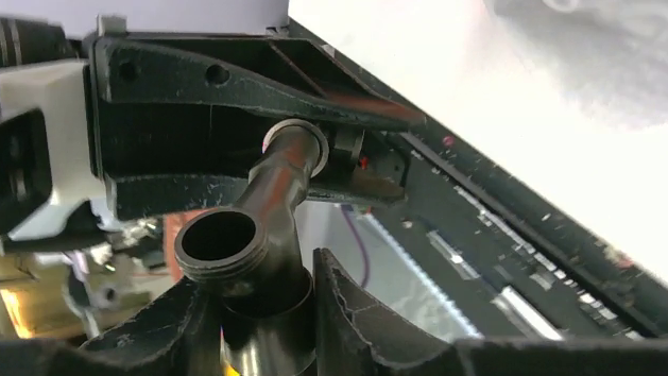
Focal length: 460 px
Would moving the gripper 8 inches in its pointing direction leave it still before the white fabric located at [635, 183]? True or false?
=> false
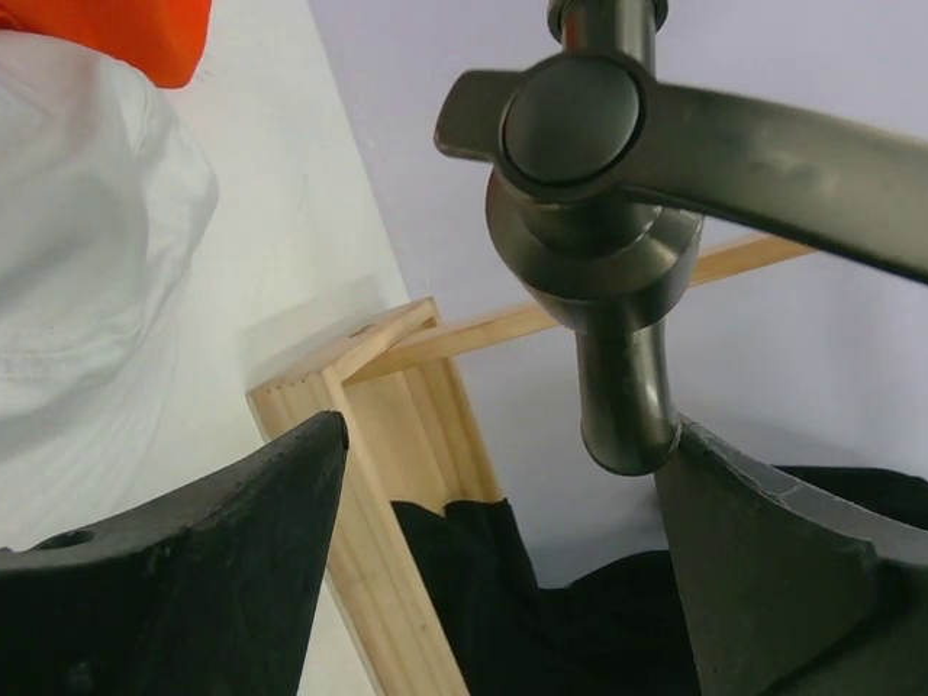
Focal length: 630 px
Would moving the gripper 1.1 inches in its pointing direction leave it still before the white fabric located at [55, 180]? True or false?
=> true
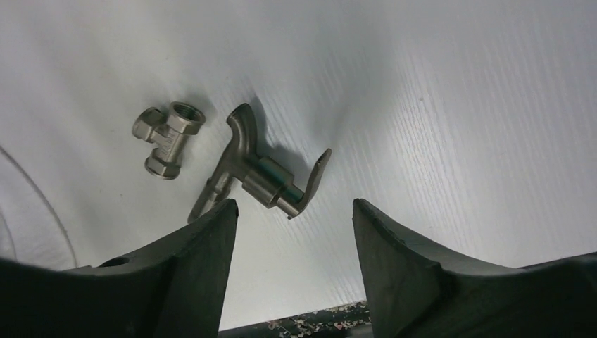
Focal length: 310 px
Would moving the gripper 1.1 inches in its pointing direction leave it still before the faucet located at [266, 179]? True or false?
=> true
